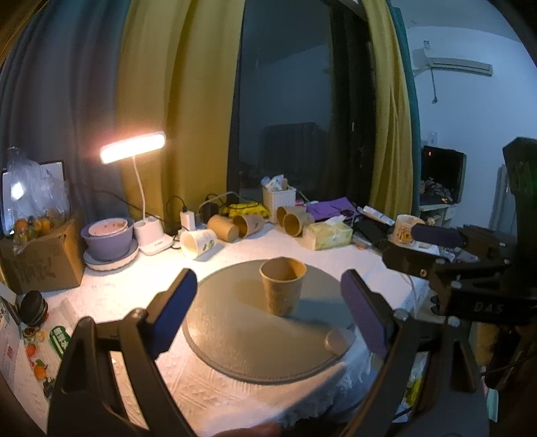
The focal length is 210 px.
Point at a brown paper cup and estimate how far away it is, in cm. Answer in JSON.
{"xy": [283, 285], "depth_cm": 28.8}
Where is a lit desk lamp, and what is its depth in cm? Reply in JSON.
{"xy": [133, 148], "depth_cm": 35.4}
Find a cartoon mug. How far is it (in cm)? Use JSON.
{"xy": [404, 230], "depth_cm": 50.1}
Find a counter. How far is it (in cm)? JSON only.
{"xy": [134, 286], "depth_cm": 36.3}
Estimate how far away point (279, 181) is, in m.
0.738
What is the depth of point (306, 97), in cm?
99.1
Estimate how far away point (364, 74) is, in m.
0.987
